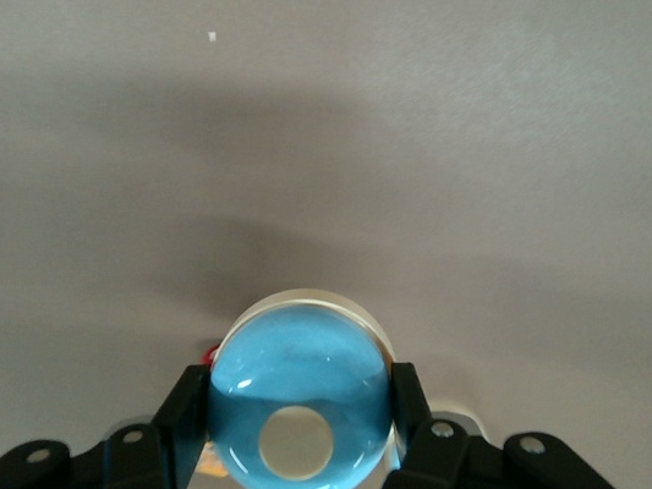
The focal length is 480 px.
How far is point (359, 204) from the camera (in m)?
0.275
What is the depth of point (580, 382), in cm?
29.0
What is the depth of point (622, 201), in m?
0.263
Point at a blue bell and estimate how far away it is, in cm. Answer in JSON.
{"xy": [299, 411], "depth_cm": 12.7}
